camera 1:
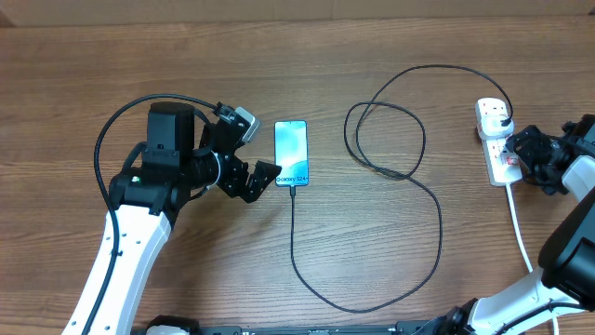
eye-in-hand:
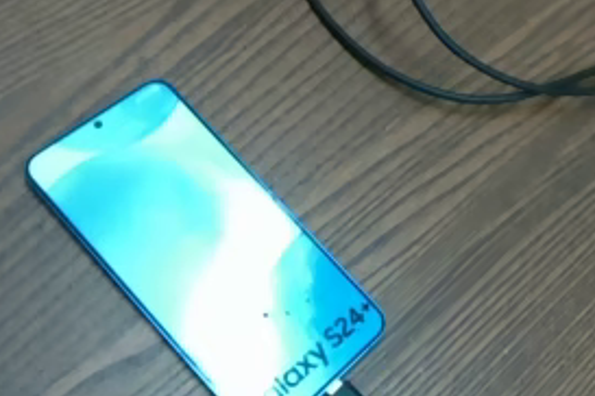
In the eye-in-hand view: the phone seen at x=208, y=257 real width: 2.9 in.
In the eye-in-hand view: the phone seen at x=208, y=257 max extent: 6.2 in.
